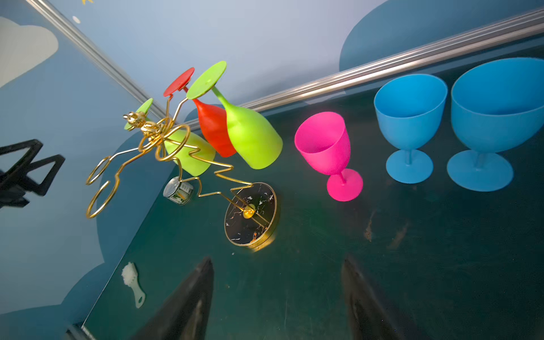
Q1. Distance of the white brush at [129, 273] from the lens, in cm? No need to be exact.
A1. 59 centimeters

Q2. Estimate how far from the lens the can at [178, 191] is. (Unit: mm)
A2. 640 millimeters

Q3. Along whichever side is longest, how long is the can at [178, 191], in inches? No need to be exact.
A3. 4 inches

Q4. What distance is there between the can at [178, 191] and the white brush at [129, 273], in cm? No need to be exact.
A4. 26 centimeters

